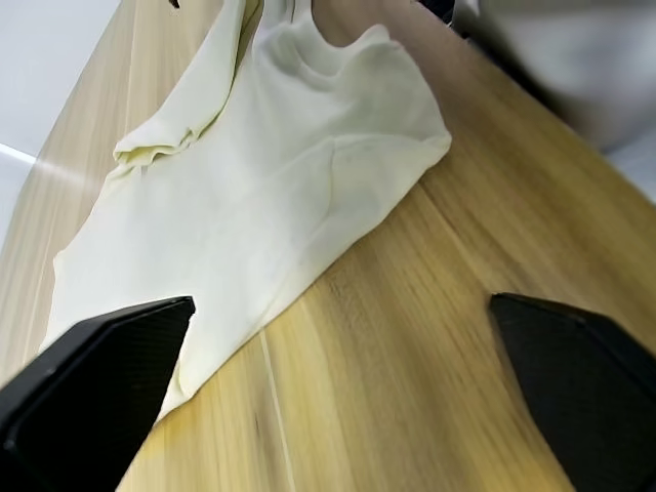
### What's the depth to point (x=138, y=325)?
7.0 cm

### From the viewpoint of this shot, is point (x=445, y=426) under 20 cm away?
yes

### Point (x=309, y=332) is how far from the camera?
13.7 cm

